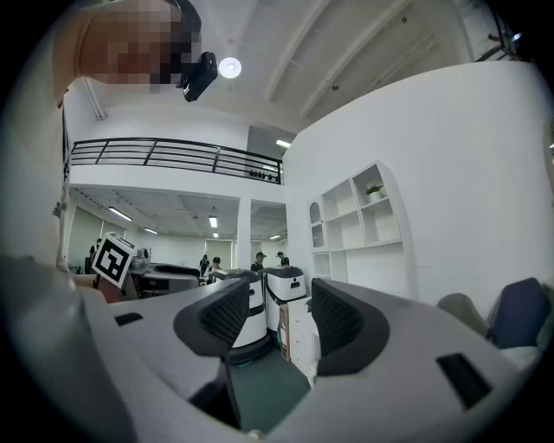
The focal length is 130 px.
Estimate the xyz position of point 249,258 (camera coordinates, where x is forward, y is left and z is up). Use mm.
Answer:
(2298, 536, -759)

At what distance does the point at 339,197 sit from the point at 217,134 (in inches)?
139.61

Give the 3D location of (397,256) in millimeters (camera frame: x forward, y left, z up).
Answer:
(863, -1013, -340)

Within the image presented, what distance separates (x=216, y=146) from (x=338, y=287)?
360.1 cm

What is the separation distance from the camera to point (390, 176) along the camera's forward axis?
927 millimetres

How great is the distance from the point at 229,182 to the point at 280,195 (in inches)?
44.39

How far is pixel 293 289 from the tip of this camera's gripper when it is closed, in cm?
182.7

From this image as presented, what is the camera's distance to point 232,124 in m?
3.339

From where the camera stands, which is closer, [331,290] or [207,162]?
[331,290]

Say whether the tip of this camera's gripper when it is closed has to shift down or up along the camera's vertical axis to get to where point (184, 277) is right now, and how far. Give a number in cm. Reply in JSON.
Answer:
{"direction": "down", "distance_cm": 5.0}

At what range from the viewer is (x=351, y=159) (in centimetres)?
138.7

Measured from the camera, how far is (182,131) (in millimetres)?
2616

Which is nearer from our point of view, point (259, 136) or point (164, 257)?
point (259, 136)

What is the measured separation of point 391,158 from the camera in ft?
3.067

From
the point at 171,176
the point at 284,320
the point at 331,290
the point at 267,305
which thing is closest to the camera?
the point at 331,290

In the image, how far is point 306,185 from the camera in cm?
221.2

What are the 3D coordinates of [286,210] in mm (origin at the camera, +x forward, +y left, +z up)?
(2830, -172, 135)

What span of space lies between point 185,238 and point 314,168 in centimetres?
737.8

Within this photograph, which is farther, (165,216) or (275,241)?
(275,241)

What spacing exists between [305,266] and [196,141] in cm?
380.6

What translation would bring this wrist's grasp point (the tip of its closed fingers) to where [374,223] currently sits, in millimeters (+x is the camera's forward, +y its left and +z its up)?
(967, -906, -11)

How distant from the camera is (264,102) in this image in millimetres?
3913

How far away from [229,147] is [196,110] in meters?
1.797

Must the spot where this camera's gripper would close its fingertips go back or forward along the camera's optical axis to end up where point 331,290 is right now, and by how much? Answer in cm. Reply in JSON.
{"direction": "back", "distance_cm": 3.4}

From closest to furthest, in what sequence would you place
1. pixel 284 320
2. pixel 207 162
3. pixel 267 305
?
1. pixel 284 320
2. pixel 267 305
3. pixel 207 162

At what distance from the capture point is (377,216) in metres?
1.071

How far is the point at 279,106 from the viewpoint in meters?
4.175
